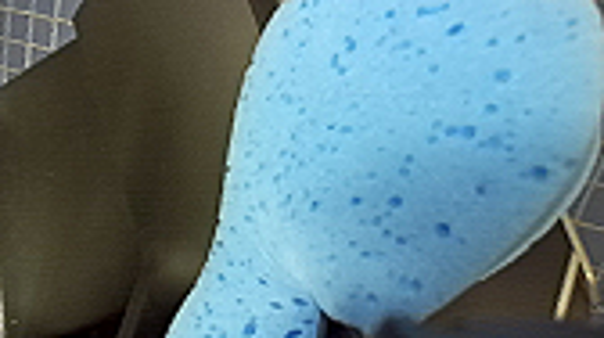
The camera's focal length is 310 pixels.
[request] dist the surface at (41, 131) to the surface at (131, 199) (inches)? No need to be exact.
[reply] 6 in.
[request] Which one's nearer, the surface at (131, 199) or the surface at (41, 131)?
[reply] The surface at (131, 199).
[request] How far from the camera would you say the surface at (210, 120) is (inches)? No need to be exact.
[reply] 8 in.
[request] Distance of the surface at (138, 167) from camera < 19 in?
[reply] Yes.
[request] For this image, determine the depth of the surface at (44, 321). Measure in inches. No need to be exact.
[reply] 10 in.
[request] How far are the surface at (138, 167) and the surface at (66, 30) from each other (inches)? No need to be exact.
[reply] 20 in.
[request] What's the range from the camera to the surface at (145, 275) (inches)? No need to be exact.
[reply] 7 in.
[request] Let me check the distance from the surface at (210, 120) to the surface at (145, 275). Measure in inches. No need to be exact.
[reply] 4 in.
